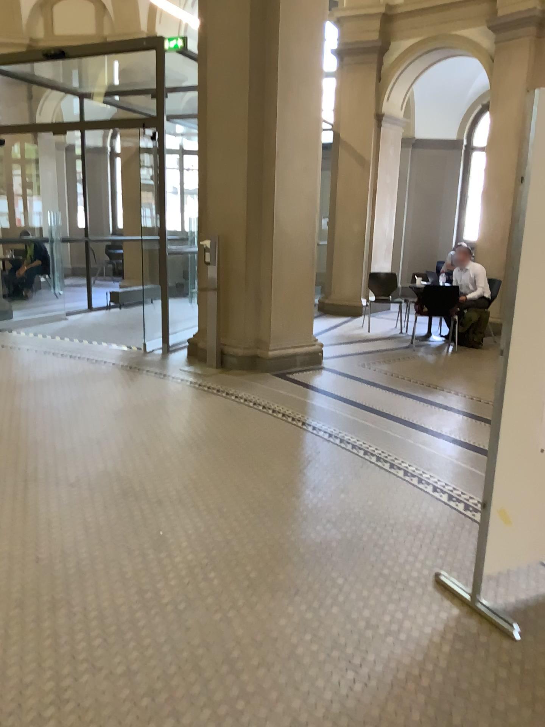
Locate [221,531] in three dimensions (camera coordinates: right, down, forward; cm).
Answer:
(-26, 83, 296)

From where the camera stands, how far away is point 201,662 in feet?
6.81

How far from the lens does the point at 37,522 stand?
299cm

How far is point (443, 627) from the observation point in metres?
2.29

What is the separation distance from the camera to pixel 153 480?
11.5 ft

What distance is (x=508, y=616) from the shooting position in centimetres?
239

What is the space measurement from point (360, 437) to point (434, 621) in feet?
6.76

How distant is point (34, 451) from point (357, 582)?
92.0 inches

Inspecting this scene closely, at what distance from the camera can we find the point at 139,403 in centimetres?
491

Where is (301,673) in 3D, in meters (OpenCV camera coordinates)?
(0.09, 1.05, 2.04)

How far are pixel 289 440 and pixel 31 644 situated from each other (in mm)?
2365

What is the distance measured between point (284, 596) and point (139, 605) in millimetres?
576

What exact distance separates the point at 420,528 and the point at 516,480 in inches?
31.4

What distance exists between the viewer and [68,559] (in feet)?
8.75

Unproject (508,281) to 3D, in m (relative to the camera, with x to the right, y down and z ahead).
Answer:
(0.86, -0.30, 2.22)

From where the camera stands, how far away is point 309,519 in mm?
3102

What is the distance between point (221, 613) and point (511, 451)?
128cm

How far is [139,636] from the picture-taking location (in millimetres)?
2193
